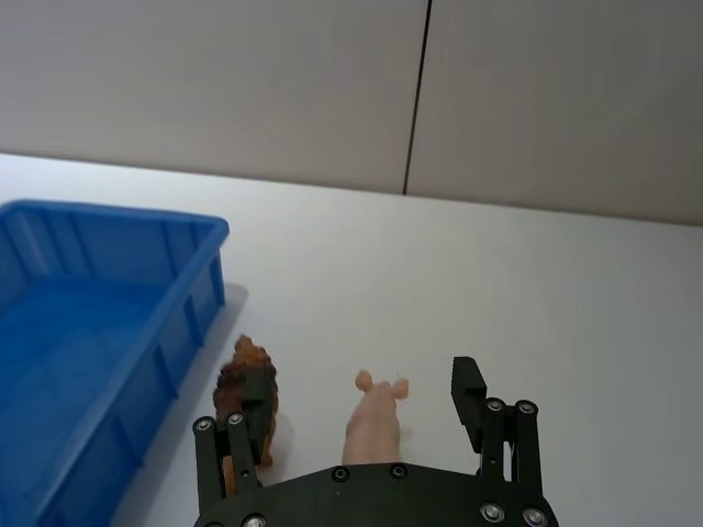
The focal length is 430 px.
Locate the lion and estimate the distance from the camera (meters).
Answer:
(233, 388), 0.218 meters

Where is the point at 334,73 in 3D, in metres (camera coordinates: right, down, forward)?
(-0.017, -0.208, 0.468)

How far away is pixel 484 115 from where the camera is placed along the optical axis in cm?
47.2

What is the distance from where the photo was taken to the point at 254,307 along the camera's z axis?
0.36m

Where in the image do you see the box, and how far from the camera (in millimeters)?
(132, 215), 329 millimeters

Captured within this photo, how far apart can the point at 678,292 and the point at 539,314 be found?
0.15 metres

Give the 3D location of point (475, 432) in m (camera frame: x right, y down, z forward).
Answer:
(0.043, 0.058, 0.148)

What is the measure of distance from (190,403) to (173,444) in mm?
28

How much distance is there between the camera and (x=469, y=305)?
37.9 centimetres

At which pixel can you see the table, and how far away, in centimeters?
[571, 275], 42.2 centimeters

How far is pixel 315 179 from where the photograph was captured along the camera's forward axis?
545 mm

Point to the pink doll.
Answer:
(371, 423)

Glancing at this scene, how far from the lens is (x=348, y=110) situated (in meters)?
0.49

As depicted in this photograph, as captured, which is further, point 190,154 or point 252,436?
point 190,154

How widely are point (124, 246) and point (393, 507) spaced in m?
0.32

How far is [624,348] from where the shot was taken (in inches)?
13.61

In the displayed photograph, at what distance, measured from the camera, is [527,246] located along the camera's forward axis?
17.96 inches

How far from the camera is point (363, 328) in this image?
1.146ft

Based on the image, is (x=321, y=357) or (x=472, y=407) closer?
(x=472, y=407)

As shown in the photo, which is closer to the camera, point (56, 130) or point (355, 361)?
point (355, 361)

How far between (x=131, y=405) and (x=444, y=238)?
334 millimetres
